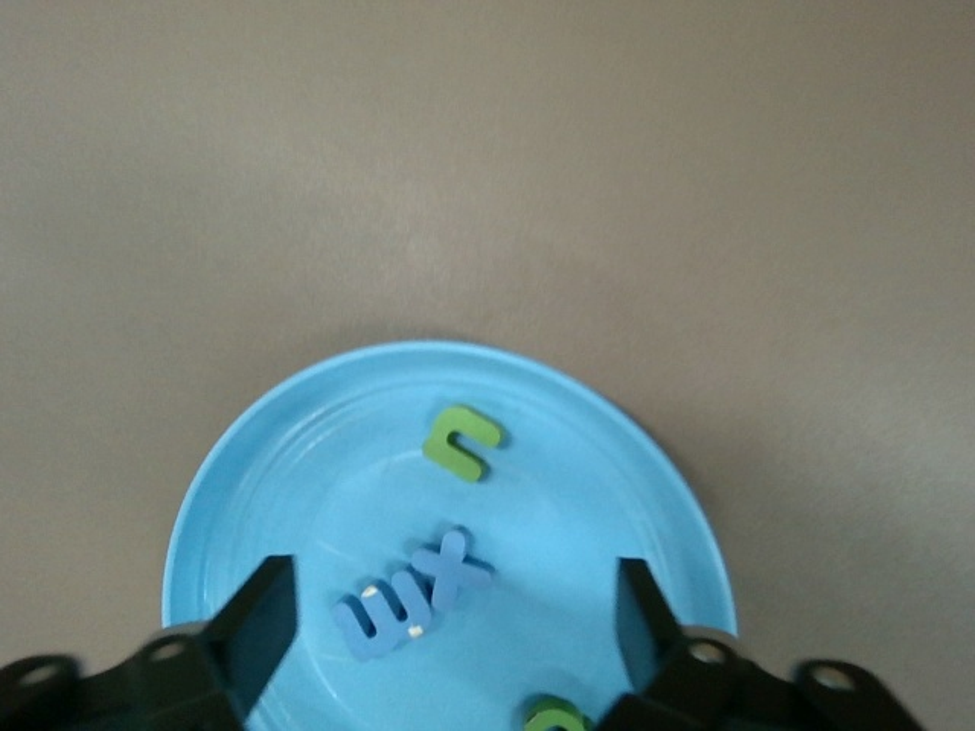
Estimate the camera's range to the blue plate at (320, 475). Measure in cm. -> 22.1 cm.
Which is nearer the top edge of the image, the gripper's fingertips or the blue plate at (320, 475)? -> The blue plate at (320, 475).
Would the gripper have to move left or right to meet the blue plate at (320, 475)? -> Left.
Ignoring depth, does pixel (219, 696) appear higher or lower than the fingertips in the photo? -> Lower.
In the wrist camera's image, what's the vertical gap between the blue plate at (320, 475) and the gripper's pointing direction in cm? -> 1.8 cm up.
